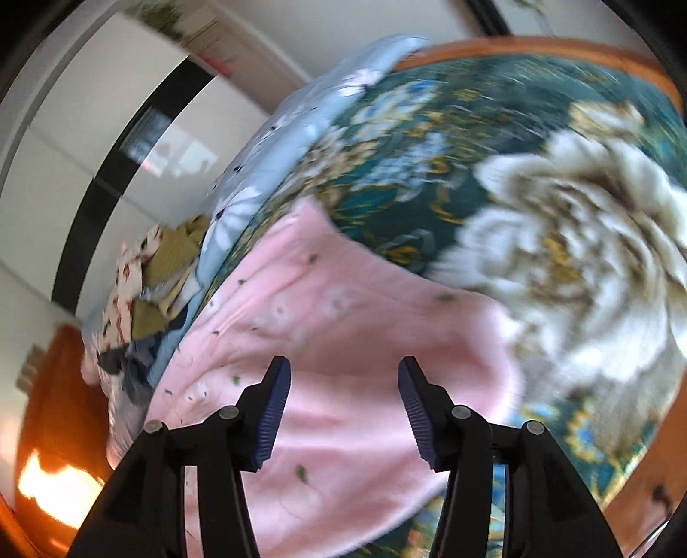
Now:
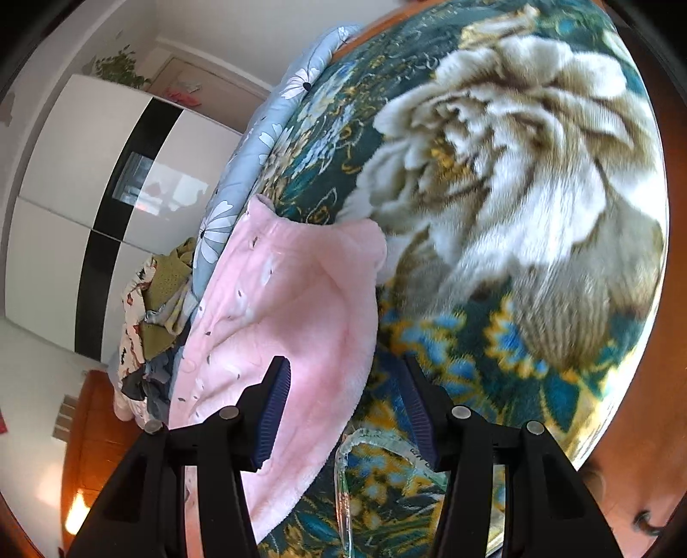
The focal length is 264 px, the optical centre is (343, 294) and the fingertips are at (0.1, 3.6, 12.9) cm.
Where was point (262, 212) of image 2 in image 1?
[319, 222]
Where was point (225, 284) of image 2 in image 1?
[255, 290]
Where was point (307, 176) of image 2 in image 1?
[377, 197]
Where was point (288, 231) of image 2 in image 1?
[370, 266]
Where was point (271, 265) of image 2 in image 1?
[342, 297]
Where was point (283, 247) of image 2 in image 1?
[364, 283]
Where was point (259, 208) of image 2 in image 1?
[313, 216]
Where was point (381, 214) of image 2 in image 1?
[496, 291]
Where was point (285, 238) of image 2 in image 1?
[365, 272]
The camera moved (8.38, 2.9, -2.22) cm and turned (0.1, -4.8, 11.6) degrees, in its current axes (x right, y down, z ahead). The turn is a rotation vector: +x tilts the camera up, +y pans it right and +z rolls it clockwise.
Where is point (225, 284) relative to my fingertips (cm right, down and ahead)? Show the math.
In image 1: (255, 290)
Lens distortion: too large to triangulate
Depth by eye ≈ 33.2 cm
Right of the camera ≈ -15.9 cm
Down from the camera ≈ -1.4 cm
Offset = (right, down, depth) - fingertips = (-15.9, -1.4, 33.2) - (0.1, 3.6, 12.9) = (-16.0, -5.0, 20.3) cm
Between the fingers? no
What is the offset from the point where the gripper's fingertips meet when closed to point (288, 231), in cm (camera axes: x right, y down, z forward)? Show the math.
In image 1: (370, 266)
Lens distortion: small
With the camera's turn undone = (370, 266) rotated by (-0.1, 4.8, -11.6) degrees = (386, 259)
Shift in x = 386 - 288 = 98 px
Pixels from centre = 386 - 343 = 43 px
Depth = (focal length · move right - pixels from centre · move ahead) / shift = (264 · 8.38 - 43 · (-2.22)) / 98 = (2212.32 - (-95.46)) / 98 = 2307.78 / 98 = 23.5 cm
Right of the camera ≈ -5.1 cm
Down from the camera ≈ -5.9 cm
Offset = (right, down, depth) - fingertips = (-5.1, -5.9, 23.5) - (0.1, 3.6, 12.9) = (-5.2, -9.5, 10.6) cm
Between the fingers? no
